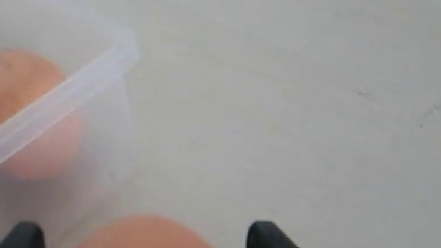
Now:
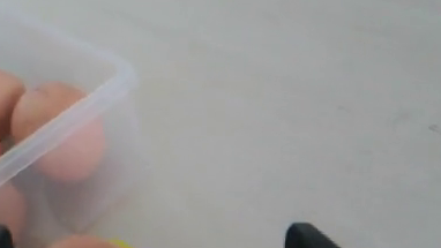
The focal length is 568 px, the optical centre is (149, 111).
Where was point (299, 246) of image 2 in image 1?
on the gripper
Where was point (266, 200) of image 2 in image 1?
[284, 210]
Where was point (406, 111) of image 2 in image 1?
[437, 105]
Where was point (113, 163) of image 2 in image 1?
[96, 159]
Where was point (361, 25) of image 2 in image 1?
[369, 1]
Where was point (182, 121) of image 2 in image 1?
[169, 105]
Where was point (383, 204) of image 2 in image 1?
[429, 220]
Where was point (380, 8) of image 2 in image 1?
out of view
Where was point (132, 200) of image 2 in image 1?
[114, 204]
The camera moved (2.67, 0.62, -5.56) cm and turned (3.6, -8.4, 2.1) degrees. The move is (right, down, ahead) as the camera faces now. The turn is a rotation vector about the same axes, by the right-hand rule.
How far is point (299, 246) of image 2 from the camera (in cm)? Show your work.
Match in image 1: it moves with the camera, so can't triangulate
Depth by eye ≈ 10.6 cm
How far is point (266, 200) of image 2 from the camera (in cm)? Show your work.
Match in image 1: (284, 210)
Lens distortion: small
Without the rotation = (284, 210) rotated by (-3.6, 8.4, -2.1) degrees = (383, 246)
Parallax in x = 383 - 266 = 117 px
Pixels from centre = 383 - 149 = 234 px
Depth = (focal length × move right - pixels from centre × move ahead) / parallax = (568 × 2.67 - 234 × (-5.56)) / 117 = (1516.56 - (-1301.04)) / 117 = 2817.6 / 117 = 24.1 cm
